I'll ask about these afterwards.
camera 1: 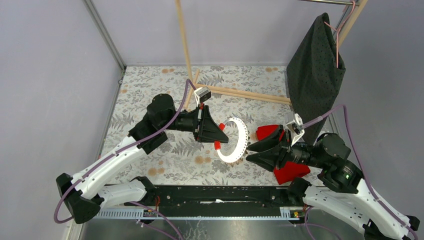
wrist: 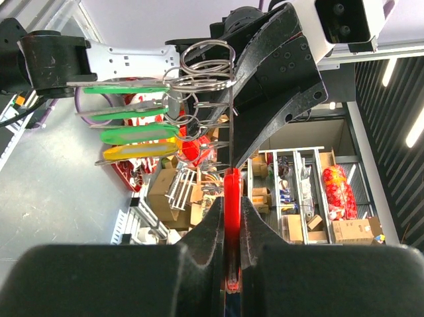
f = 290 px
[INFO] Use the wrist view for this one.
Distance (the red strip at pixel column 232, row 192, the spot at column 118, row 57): 43 centimeters
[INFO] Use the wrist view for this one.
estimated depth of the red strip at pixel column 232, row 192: 10 centimeters
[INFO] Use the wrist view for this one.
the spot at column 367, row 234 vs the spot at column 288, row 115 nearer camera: The spot at column 288, row 115
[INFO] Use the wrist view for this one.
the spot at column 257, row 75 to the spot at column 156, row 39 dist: 58 centimeters
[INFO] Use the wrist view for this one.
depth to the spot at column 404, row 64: 338 centimeters
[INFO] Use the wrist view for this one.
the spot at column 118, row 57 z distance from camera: 47 centimeters
